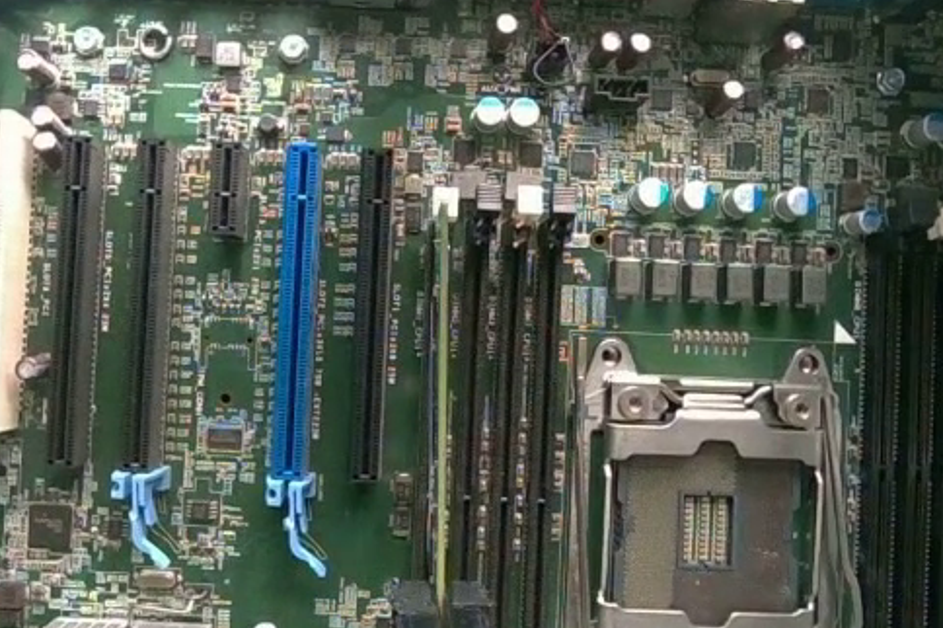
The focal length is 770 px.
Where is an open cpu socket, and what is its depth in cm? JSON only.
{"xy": [706, 515], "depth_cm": 21.1}
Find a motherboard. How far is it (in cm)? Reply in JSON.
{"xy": [225, 357], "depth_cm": 21.4}
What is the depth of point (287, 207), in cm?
20.6
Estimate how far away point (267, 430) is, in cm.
21.4
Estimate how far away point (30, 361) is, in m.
0.203
